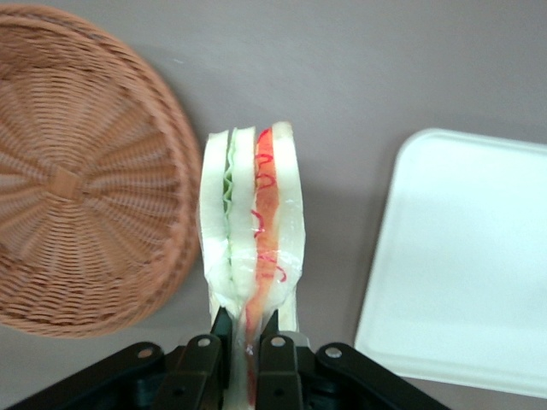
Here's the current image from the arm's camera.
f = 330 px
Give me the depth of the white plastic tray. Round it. 14in
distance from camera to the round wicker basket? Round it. 13in
